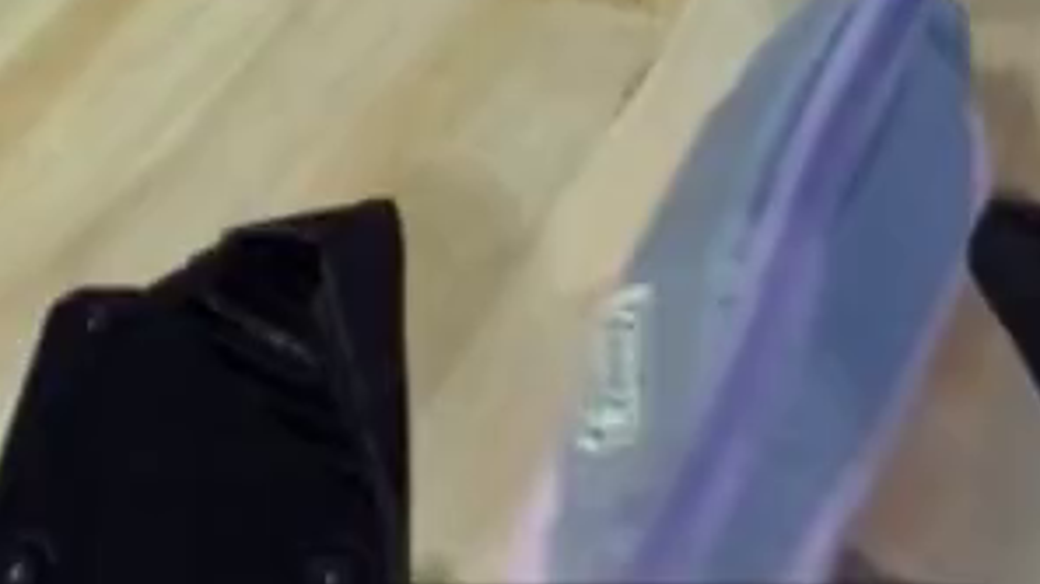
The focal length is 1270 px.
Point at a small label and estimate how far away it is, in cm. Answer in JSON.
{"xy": [614, 396], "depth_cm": 31.1}
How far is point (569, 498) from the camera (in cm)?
30.9
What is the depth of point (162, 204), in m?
0.44
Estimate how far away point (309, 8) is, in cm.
50.1
